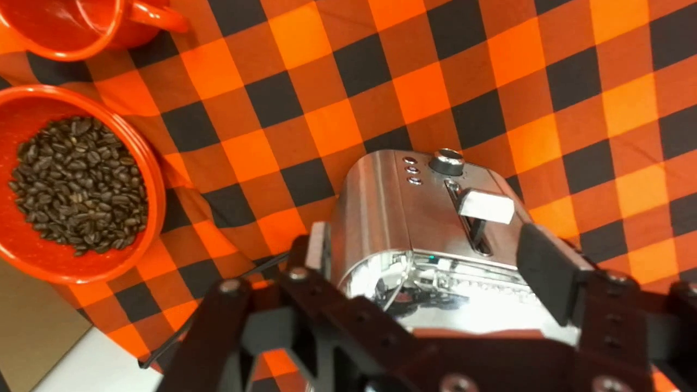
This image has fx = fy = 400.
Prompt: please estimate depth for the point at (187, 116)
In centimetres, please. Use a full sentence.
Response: From the viewpoint of this photo, the point at (187, 116) is 35.9 cm away.

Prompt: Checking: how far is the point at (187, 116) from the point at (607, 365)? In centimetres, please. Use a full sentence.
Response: In the real scene, the point at (187, 116) and the point at (607, 365) are separated by 35.9 cm, point to point.

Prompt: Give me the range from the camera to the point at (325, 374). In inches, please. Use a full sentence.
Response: Seen from the camera, the point at (325, 374) lies at a depth of 4.0 in.

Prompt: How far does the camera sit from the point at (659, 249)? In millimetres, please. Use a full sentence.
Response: Seen from the camera, the point at (659, 249) lies at a depth of 385 mm.

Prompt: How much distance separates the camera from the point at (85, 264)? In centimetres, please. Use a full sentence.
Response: The point at (85, 264) appears at a camera distance of 35.4 cm.

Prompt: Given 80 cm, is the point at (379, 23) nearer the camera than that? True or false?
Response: true

